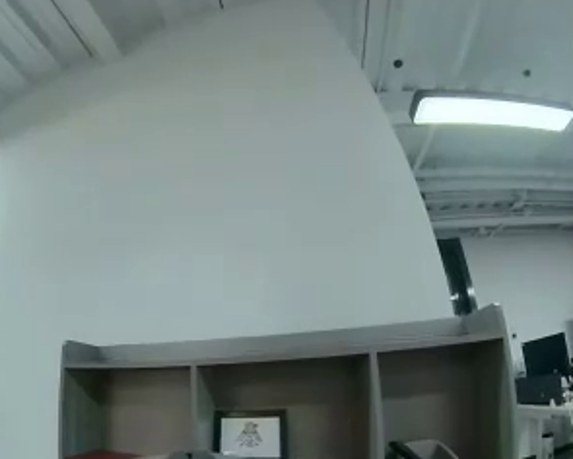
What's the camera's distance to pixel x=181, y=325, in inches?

24.2 in

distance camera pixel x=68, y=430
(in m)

0.386 m

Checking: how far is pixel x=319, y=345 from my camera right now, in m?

0.570 m

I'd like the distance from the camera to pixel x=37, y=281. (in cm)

67.7 cm

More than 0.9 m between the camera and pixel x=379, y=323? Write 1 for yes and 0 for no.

0

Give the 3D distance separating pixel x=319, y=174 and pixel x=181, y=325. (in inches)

20.5 in

